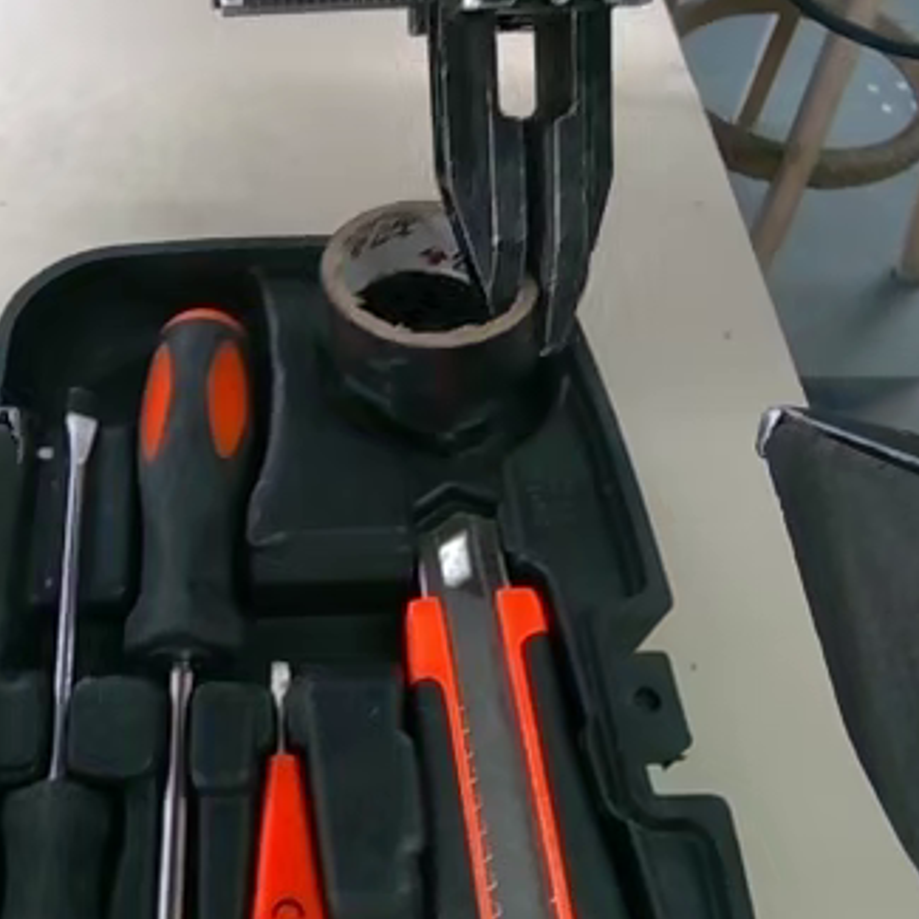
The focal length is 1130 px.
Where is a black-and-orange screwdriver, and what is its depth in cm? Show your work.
Location: (479, 626)
Opposite edges: (427, 782), (547, 767)
Size in the image = √((547 − 427)² + (782 − 767)²) = 121 px
Actual size ≈ 2.2 cm
Distance = focal length × actual size ÷ size in the image = 1130 × 2.2 ÷ 121 = 20.5 cm
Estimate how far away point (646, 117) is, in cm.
33.7
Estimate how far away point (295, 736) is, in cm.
20.5
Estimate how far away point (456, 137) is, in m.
0.24
